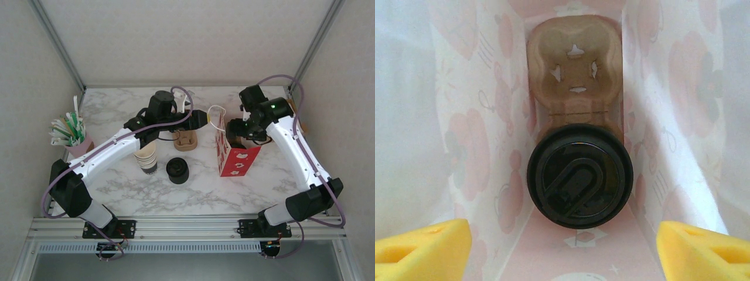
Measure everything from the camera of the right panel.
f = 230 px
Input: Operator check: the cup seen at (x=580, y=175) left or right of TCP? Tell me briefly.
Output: Pretty sure it's right.
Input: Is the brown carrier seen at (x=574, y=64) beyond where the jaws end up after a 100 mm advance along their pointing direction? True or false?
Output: true
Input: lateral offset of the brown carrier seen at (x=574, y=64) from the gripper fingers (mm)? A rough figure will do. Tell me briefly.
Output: Around 12 mm right.
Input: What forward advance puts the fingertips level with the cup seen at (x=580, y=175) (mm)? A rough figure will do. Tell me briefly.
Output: Something like 82 mm.
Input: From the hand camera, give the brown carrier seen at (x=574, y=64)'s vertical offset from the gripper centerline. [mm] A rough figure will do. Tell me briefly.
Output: I'd say 39 mm up.
